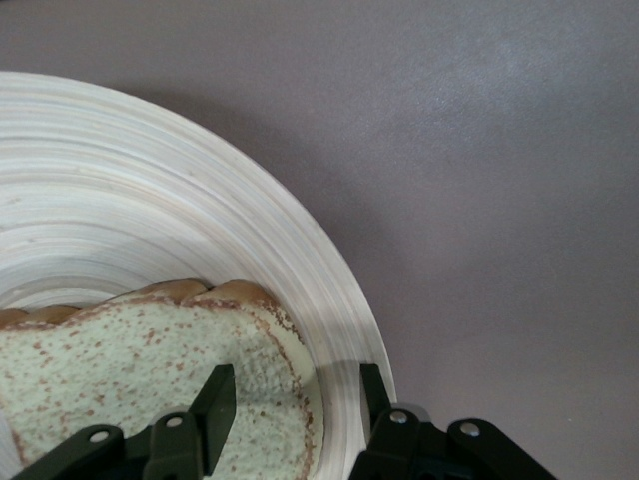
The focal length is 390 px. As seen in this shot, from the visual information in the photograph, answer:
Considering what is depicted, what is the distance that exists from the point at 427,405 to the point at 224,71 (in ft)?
0.66

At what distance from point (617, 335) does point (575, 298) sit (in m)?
0.03

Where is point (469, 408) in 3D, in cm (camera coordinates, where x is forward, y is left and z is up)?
(20.8, -8.0, -9.1)

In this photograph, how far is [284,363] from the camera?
0.519 feet

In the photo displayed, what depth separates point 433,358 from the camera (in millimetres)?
204

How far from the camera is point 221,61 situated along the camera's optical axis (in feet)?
0.59

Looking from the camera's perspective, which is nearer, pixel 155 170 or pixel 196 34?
pixel 155 170

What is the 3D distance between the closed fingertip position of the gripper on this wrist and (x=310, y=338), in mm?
19

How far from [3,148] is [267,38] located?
0.12 metres

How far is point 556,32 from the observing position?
0.18 meters

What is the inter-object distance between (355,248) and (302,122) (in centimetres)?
6.7

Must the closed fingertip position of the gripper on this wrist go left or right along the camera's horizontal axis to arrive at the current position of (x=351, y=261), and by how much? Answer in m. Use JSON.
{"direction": "right", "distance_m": 0.026}

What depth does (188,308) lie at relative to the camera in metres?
0.16

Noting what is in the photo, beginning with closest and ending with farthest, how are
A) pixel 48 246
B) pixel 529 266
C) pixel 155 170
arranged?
1. pixel 155 170
2. pixel 48 246
3. pixel 529 266

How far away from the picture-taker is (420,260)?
0.641ft

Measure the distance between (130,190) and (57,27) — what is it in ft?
0.30

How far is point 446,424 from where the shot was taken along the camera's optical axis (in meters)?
0.21

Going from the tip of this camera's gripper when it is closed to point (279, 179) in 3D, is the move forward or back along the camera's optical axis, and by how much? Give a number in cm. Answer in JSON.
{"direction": "forward", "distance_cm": 2.6}

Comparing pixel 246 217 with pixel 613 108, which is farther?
pixel 613 108

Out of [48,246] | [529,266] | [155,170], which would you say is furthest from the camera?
[529,266]

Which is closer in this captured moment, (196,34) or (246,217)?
(246,217)

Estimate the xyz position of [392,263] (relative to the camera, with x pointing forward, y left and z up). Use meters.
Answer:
(0.196, -0.036, -0.011)

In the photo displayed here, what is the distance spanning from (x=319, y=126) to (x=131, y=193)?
0.293ft

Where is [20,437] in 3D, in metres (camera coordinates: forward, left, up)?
(0.172, 0.135, -0.088)

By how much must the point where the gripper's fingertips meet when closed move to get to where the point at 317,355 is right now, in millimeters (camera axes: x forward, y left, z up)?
(3, -9, 11)

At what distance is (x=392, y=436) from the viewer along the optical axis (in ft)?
0.34

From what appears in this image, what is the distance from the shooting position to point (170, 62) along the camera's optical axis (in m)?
0.18
